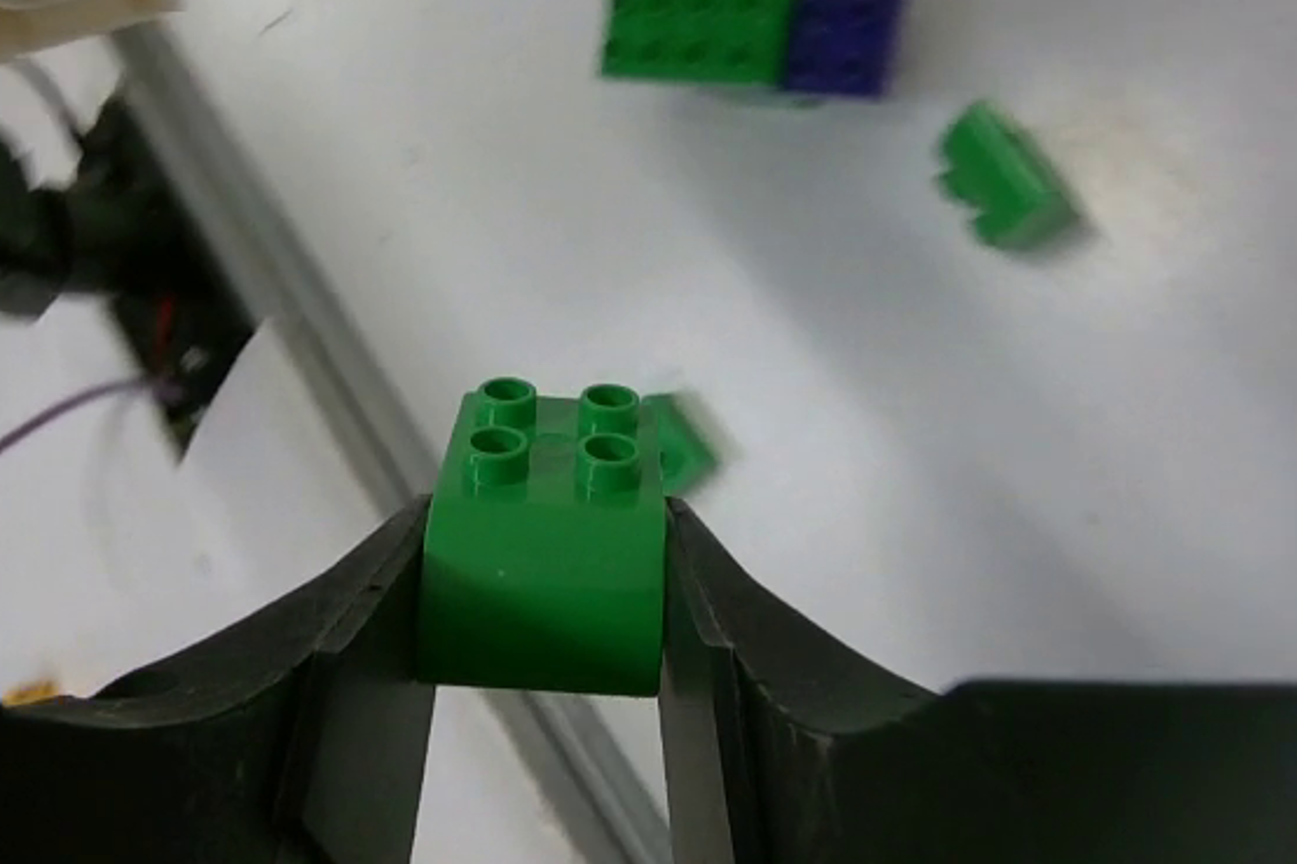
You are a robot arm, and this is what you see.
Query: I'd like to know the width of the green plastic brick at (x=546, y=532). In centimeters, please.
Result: 3.1cm.
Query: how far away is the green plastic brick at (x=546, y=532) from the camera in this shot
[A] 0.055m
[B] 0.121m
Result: B
